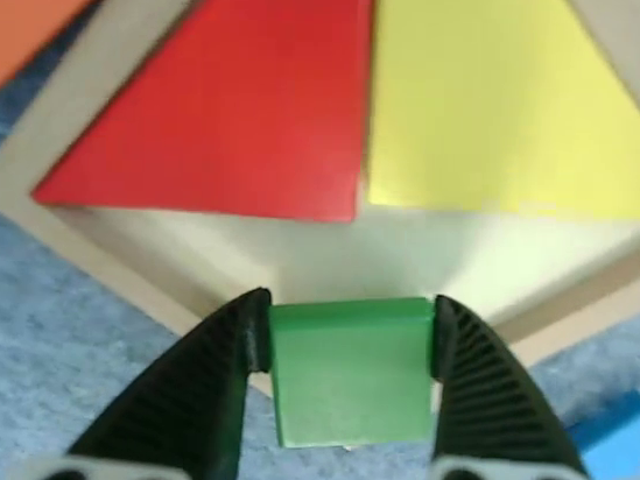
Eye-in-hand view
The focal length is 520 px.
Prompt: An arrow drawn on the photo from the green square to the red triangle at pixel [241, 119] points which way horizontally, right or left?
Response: left

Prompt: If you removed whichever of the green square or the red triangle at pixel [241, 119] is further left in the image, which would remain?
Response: the green square

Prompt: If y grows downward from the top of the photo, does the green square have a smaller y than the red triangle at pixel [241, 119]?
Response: no

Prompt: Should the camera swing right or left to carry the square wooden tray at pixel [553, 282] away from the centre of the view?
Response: left

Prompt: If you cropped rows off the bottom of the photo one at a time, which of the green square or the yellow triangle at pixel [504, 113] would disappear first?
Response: the green square

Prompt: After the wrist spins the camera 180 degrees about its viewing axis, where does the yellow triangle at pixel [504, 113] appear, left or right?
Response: left

